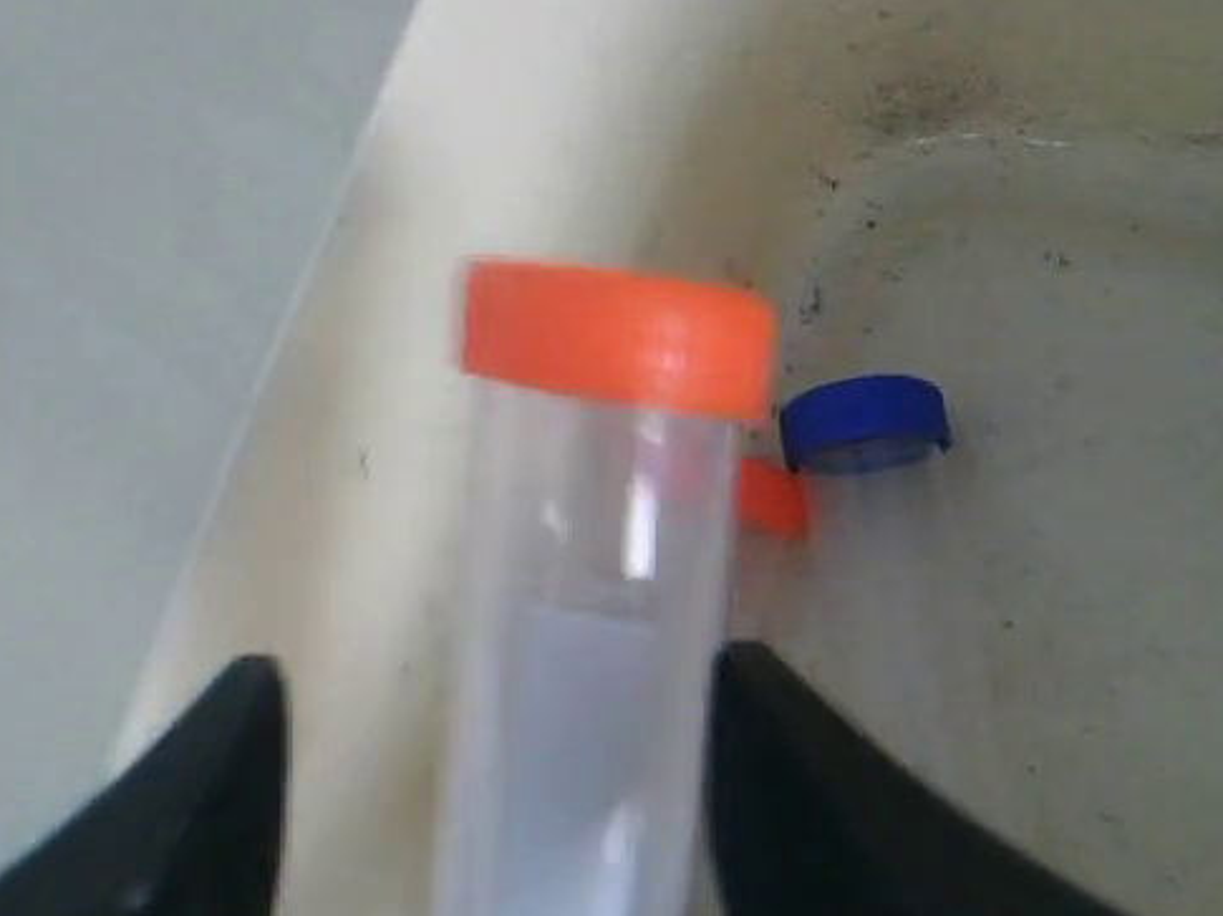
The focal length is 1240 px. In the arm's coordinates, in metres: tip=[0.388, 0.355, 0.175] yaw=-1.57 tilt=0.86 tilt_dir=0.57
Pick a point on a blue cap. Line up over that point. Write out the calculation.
Blue cap: pixel (871, 422)
Where the gripper would land: (912, 813)
Gap right in the picture ≈ 0.004 m
Gap up in the picture ≈ 0.079 m
Picture right, in the arm's axes = (cos(yaw), sin(yaw)) = (cos(-1.57), sin(-1.57)) = (0.001, -1.000)
Picture up, in the arm's axes = (-sin(yaw), cos(yaw)) = (1.000, 0.001)
Move = gap right * picture right + gap up * picture up = 0.004 * (0.001, -1.000) + 0.079 * (1.000, 0.001) = (0.079, -0.004) m
New position = tip + move = (0.388, 0.355) + (0.079, -0.004) = (0.467, 0.351) m
Distance to move = sqrt(0.079^2 + (-0.004)^2) = 0.079 m
Lined up already (within 0.02 m)? 0.079 >= 0.02, so no
